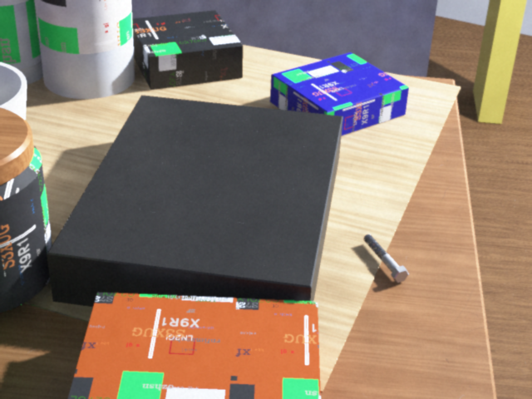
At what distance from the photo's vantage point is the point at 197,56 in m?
0.753

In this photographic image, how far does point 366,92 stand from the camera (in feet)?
2.324

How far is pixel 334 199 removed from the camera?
631 millimetres

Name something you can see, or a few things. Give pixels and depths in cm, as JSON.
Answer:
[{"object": "bolt", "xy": [386, 259], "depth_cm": 56.4}]

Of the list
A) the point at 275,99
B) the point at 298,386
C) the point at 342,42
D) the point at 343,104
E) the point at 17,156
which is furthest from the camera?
the point at 342,42

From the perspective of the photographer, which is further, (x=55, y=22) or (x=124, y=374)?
(x=55, y=22)

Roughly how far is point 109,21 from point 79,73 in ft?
0.163

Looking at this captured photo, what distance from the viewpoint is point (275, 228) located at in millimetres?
538

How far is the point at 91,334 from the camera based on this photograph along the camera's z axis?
46.8cm

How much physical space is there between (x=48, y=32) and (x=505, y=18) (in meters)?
1.941

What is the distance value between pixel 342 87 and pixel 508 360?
1.248 meters

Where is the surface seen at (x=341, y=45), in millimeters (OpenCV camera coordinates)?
(97, -200, 1175)

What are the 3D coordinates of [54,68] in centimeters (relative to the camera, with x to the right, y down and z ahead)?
(-17.1, -10.6, 73.1)

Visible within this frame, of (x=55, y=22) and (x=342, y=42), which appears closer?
(x=55, y=22)

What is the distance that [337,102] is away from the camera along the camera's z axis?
69.3 cm

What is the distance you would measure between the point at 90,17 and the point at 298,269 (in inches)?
12.09

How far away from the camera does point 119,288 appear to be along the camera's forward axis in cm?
51.6

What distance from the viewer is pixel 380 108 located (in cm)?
71.3
